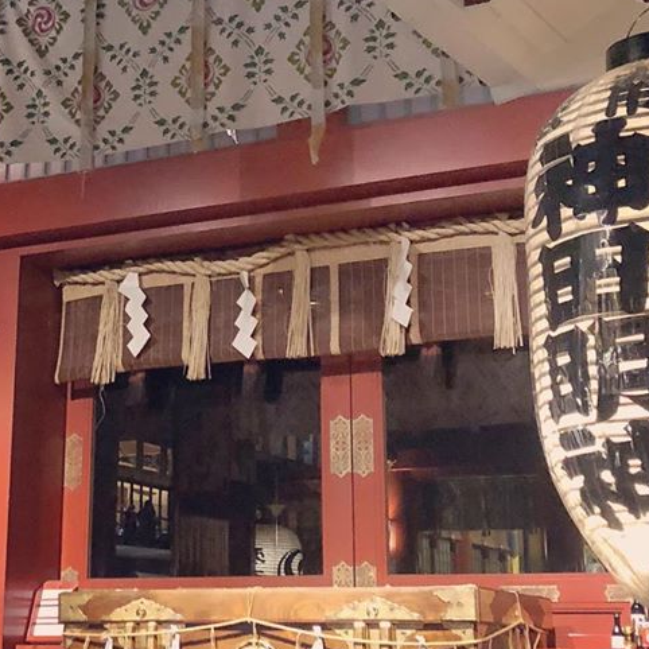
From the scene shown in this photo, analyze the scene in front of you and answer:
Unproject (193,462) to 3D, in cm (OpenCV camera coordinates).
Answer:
(-74, 77, 770)

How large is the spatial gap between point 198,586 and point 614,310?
483cm

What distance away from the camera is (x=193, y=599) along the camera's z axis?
6375mm

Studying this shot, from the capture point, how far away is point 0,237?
25.5ft

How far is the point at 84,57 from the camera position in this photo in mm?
5297

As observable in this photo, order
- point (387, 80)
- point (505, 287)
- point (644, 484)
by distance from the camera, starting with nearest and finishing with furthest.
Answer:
point (644, 484) < point (387, 80) < point (505, 287)

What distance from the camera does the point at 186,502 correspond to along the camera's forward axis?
7.67 meters

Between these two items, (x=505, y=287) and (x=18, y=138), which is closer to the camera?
(x=18, y=138)

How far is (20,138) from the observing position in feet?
17.6

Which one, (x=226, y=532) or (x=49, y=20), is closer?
(x=49, y=20)

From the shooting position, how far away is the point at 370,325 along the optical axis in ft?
23.6

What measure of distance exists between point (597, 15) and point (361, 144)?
3.17 meters

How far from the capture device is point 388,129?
6.95 m

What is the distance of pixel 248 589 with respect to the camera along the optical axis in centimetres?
661

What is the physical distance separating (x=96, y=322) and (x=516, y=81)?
14.2 ft

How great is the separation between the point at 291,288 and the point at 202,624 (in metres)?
1.93

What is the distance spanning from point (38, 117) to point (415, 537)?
10.0ft

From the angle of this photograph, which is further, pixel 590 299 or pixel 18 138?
pixel 18 138

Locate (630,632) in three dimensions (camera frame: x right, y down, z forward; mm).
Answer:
(1363, 1377, 6462)

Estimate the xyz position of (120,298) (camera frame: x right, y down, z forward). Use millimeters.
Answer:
(-1175, -150, 7849)

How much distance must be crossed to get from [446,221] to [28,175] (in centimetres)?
252

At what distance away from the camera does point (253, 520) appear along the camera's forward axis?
24.5 feet

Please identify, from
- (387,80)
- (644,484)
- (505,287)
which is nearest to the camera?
(644,484)
